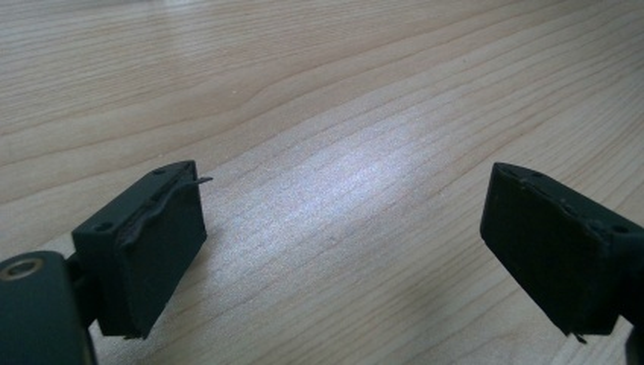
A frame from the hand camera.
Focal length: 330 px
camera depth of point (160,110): 12.6 cm.
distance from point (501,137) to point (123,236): 15.6 cm.
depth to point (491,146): 15.0 cm.
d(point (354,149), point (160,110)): 7.7 cm.
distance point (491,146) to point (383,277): 8.3 cm.
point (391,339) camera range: 10.4 cm.
